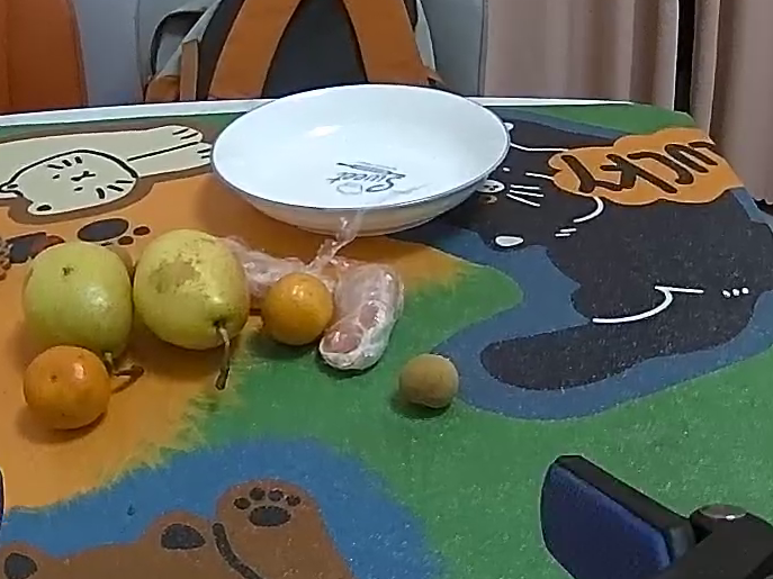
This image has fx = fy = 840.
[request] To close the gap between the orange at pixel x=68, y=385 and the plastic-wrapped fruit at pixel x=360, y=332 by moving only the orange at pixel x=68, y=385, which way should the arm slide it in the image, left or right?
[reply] right
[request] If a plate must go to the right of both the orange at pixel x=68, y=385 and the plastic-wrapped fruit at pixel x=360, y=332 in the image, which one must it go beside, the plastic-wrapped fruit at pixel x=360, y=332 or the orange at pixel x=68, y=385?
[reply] the plastic-wrapped fruit
